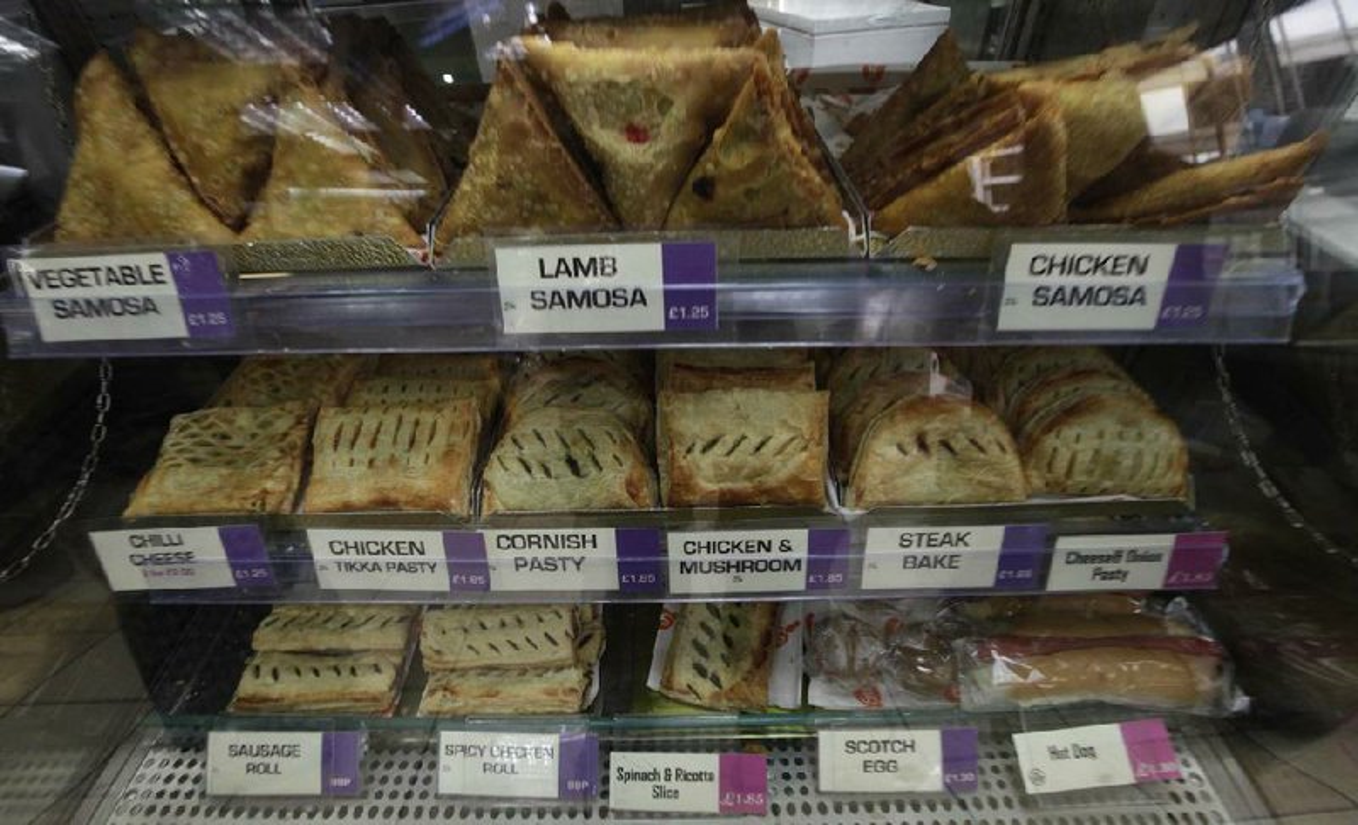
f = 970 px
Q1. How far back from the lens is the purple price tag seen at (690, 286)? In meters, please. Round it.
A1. 0.54 meters

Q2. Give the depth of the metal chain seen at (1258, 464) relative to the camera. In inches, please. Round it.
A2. 27 inches

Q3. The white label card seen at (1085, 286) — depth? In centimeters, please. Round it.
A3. 54 centimeters

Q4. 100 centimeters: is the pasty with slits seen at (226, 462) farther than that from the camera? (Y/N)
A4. N

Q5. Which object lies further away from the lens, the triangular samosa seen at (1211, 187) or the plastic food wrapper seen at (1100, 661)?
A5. The plastic food wrapper

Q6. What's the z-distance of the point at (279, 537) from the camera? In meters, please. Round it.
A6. 0.64 meters

